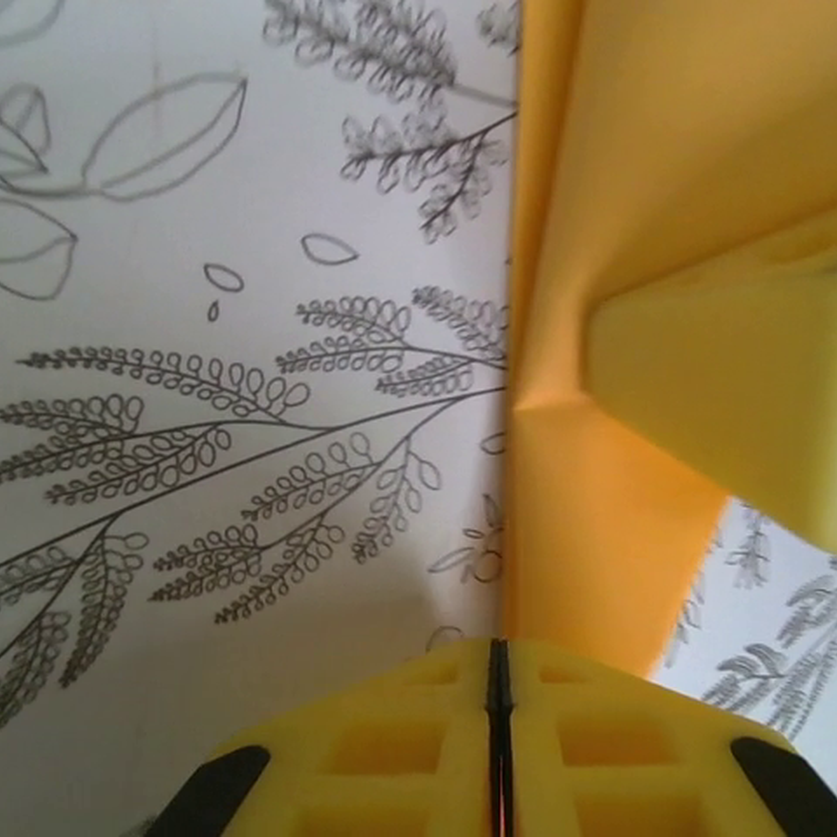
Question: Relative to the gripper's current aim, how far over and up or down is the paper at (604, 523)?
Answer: About 0.6 inches right and 0.5 inches up.

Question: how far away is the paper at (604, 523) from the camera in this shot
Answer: The paper at (604, 523) sits about 4.1 inches away.

